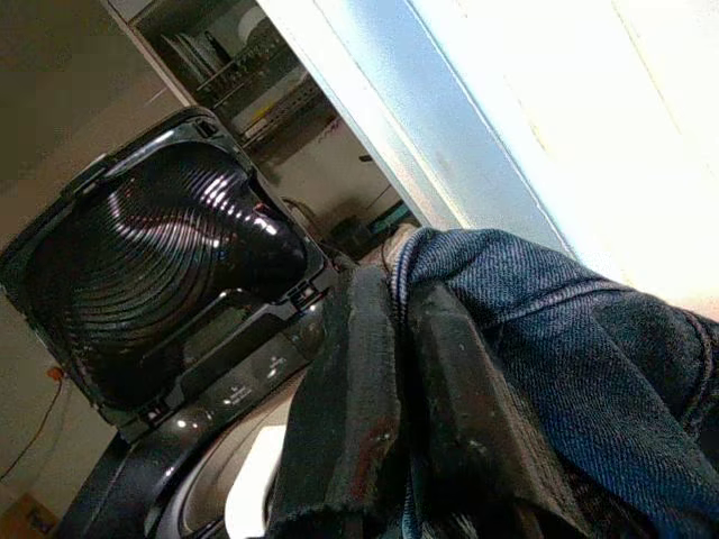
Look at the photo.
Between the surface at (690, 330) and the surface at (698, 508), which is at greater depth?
the surface at (690, 330)
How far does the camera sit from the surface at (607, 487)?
7.4 cm
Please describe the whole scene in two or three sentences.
The view is tilted and shows a black top-loading washing machine with its ridged, glossy lid raised on the left. In the foreground, dark gripper fingers hold a piece of blue denim. Behind them are a rack holding dishes and a very bright, pale area on the right.
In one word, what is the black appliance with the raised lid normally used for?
Laundry
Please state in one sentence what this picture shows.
A gripper with dark fingers holds a blue denim item beside a top-loading washing machine whose lid is open.
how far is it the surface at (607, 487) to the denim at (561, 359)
2.4 cm
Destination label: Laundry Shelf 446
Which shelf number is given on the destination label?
Shelf 446
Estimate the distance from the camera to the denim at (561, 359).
9.0 cm
